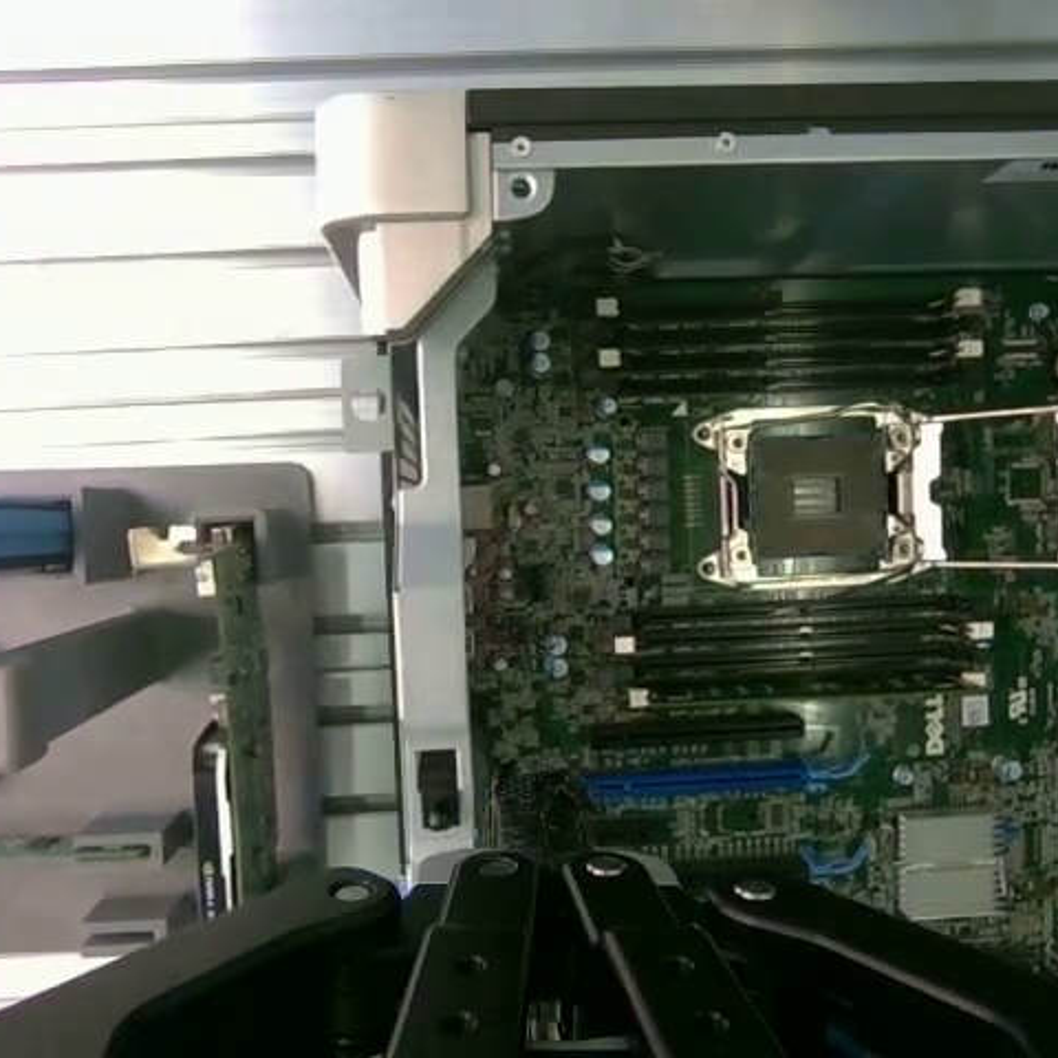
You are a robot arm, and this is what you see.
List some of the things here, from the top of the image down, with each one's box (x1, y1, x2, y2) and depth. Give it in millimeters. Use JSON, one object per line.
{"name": "gray rectangular block", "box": [73, 487, 143, 584], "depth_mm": 344}
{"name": "white square chip", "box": [961, 694, 990, 730], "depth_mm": 369}
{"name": "blue plastic connector", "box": [584, 754, 866, 802], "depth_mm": 363}
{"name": "gray rectangular block", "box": [73, 811, 192, 866], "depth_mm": 355}
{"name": "gray rectangular block", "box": [79, 893, 196, 957], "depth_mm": 351}

